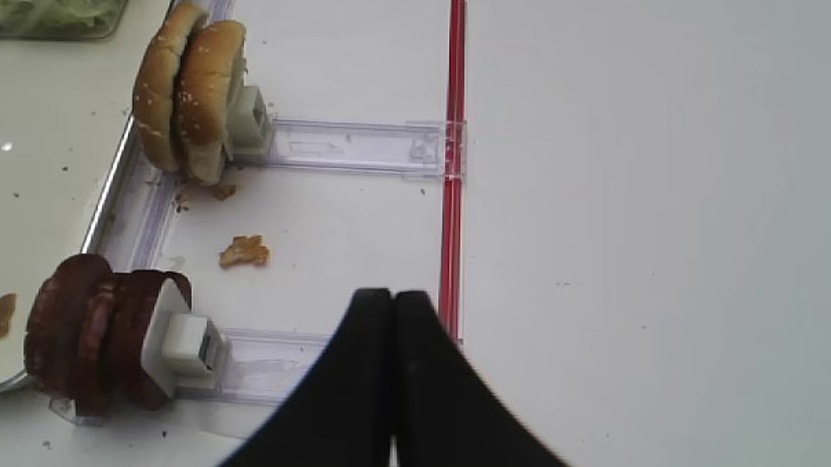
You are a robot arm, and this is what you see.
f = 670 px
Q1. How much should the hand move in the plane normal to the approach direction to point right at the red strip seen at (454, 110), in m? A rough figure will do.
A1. Right by 0.04 meters; down by 0.05 meters

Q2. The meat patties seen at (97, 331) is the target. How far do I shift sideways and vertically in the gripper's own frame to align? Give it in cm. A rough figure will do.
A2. Left by 11 centimeters; down by 9 centimeters

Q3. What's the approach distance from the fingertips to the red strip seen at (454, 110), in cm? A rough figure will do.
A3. 28 centimeters

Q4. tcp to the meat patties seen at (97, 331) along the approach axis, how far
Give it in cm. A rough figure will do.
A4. 12 centimeters

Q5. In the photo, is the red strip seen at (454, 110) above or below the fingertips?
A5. Above

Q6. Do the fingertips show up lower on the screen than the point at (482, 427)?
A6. No

